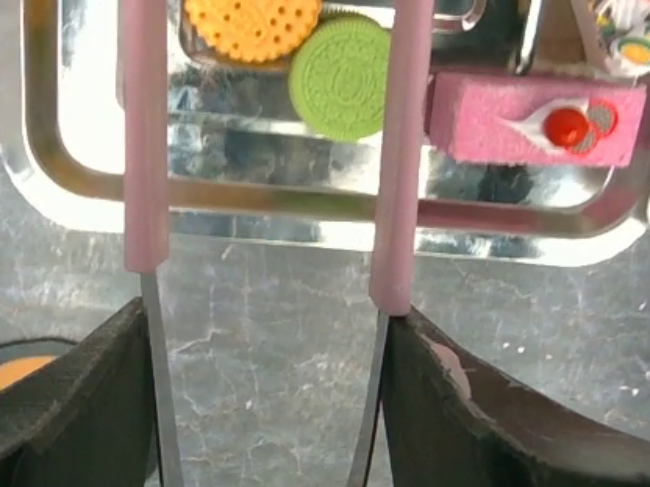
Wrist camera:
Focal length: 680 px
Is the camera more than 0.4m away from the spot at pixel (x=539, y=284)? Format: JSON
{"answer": false}
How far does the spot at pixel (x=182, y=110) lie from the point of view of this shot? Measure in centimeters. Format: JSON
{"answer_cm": 25.0}
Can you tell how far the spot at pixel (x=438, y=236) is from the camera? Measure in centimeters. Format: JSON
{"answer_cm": 27.0}
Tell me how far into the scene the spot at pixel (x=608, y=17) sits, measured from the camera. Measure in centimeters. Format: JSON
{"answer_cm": 22.7}
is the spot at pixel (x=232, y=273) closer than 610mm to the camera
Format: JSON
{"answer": true}
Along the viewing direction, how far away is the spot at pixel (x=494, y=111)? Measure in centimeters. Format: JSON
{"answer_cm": 23.1}
